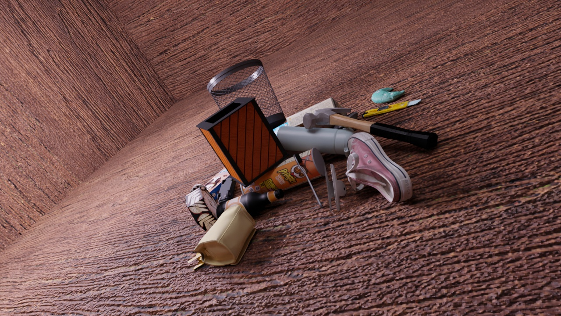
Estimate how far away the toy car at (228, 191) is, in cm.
120.5
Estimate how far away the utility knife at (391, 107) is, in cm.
112.0
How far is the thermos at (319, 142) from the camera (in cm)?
104.8
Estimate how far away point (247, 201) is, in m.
0.983
